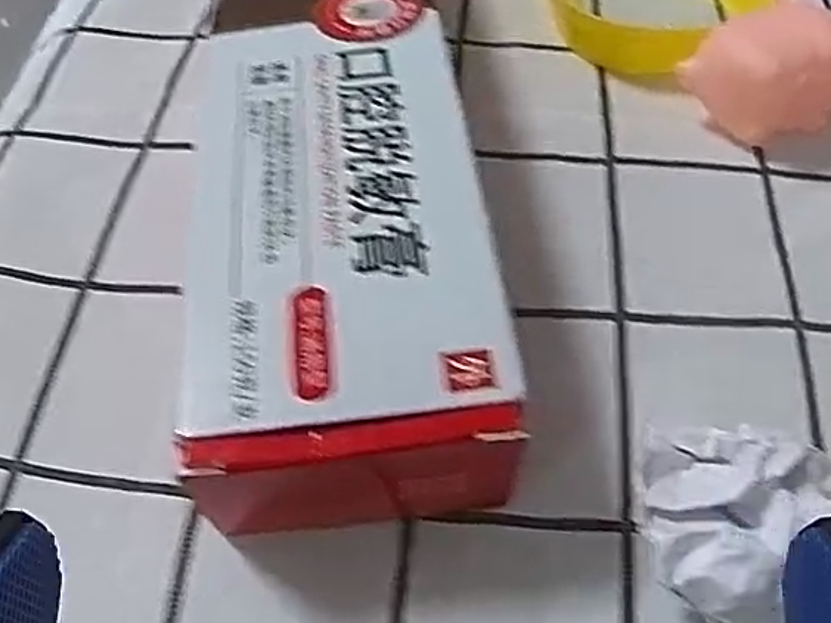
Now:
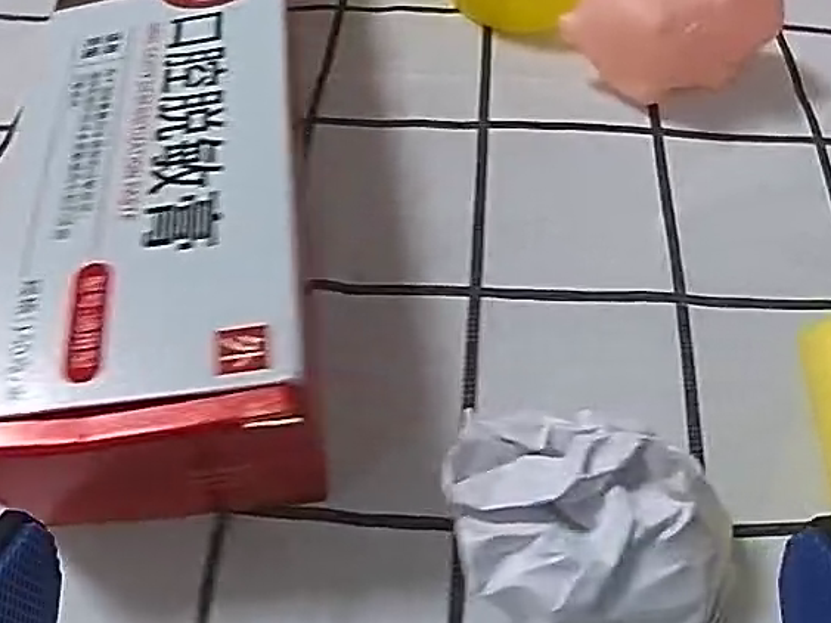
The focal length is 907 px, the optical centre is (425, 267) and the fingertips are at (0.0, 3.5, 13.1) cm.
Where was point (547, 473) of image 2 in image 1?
[719, 478]
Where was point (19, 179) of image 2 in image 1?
[211, 202]
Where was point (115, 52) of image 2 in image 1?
[286, 82]
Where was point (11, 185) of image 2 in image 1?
[201, 207]
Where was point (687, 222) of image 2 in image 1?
[797, 255]
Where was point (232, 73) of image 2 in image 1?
[409, 109]
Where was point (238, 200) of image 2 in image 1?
[439, 231]
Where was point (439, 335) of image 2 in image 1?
[591, 356]
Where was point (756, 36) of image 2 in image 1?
out of view
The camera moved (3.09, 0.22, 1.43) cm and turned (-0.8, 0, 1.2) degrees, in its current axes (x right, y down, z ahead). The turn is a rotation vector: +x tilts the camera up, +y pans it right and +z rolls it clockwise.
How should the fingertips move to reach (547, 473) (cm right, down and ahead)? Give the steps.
Match in image 1: (719, 478)
Lens distortion: too large to triangulate
Estimated depth ≈ 11.9 cm
Right of the camera = (x − centre x) × depth / focal length = (547 − 425) × 11.9 / 907 = 1.6 cm
Down from the camera = (y − centre y) × depth / focal length = (473 − 267) × 11.9 / 907 = 2.7 cm
From the fingertips = (right, down, depth) − fingertips = (1.6, 2.7, 11.9) − (0.0, 3.5, 13.1) = (1.6, -0.8, -1.2) cm
Would closing now pinch that exact spot? maybe
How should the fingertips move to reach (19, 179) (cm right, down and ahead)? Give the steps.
Match in image 1: (211, 202)
Lens distortion: too large to triangulate
Estimated depth ≈ 14.3 cm
Right of the camera ≈ -6.9 cm
Down from the camera ≈ -1.5 cm
From the fingertips = (right, down, depth) − fingertips = (-6.9, -1.5, 14.3) − (0.0, 3.5, 13.1) = (-6.9, -5.0, 1.2) cm
Would closing now pinch that exact spot? no
